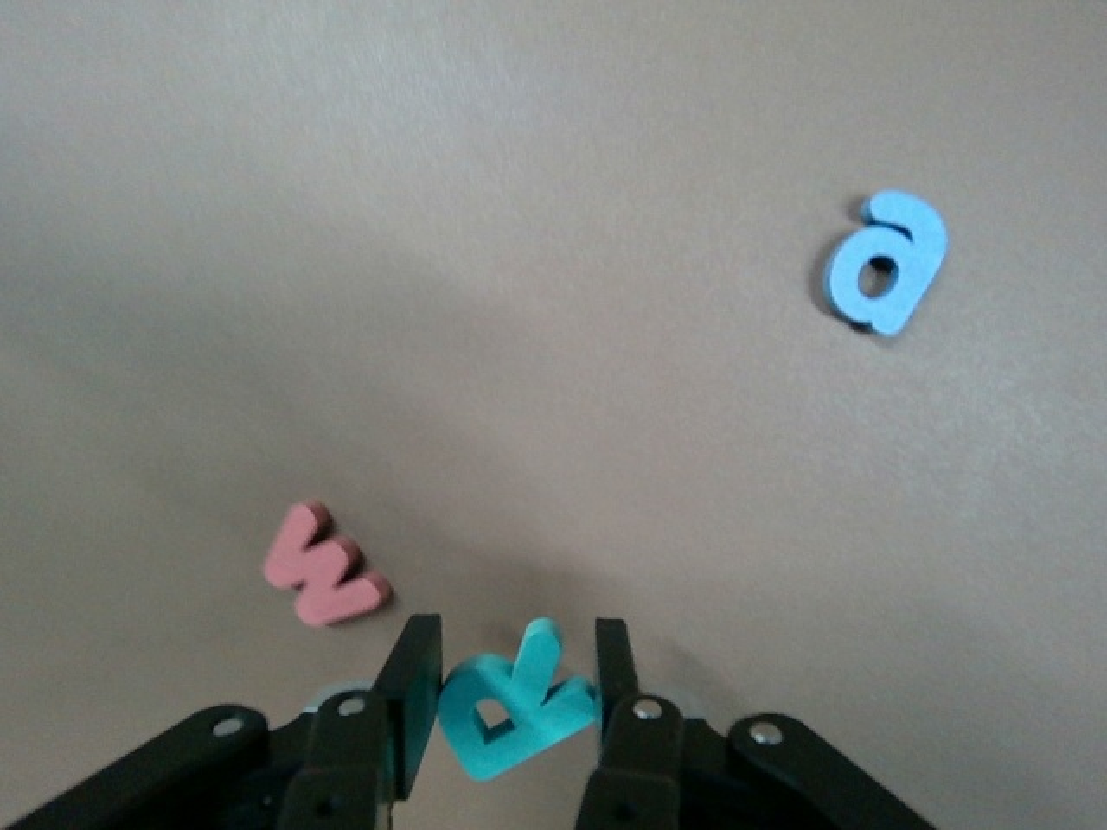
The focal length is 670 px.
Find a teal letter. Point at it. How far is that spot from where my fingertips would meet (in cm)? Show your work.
Where the fingertips would meet: at (516, 675), depth ~ 16.4 cm
Teal letter: at (516, 701), depth ~ 15.3 cm
Forward = object depth - fingertip depth = 15.3 - 16.4 = -1.1 cm
Right of the fingertips ~ 0.1 cm
Down from the fingertips ~ 0.2 cm
Straight-line distance = sqrt(forward**2 + right**2 + down**2) = sqrt((-1.1)**2 + 0.1**2 + 0.2**2) = 1.1 cm
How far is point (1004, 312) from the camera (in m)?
0.174
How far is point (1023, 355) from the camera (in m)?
0.174
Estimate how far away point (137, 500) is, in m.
0.200
